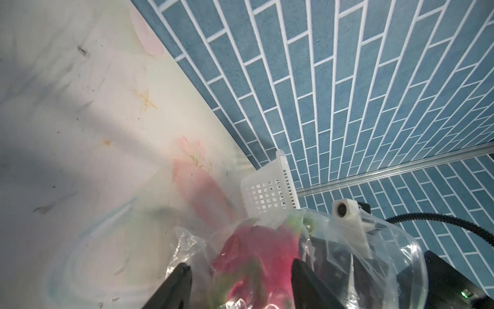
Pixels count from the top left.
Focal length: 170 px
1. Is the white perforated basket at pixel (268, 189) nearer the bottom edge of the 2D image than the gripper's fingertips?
no
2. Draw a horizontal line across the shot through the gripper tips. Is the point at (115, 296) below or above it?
below
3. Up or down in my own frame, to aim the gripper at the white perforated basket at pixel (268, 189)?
down
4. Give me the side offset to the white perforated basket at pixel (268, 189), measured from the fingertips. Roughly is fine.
5 centimeters to the right
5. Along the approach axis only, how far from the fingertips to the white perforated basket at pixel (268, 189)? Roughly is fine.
23 centimeters
